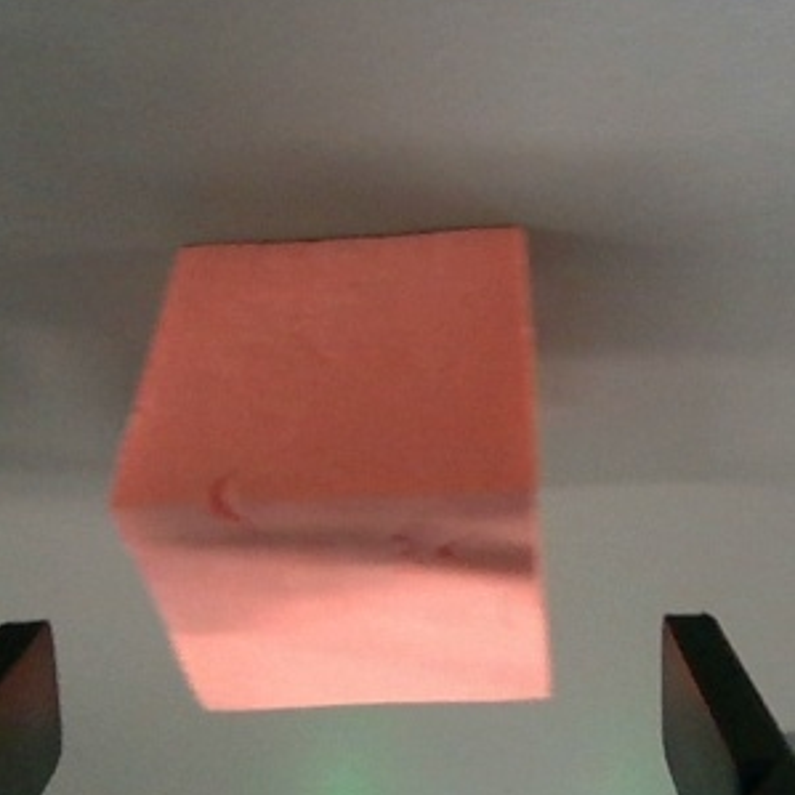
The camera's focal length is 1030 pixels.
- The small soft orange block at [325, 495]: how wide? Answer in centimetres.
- 6.2 cm
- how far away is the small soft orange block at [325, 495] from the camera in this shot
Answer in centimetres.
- 14.7 cm
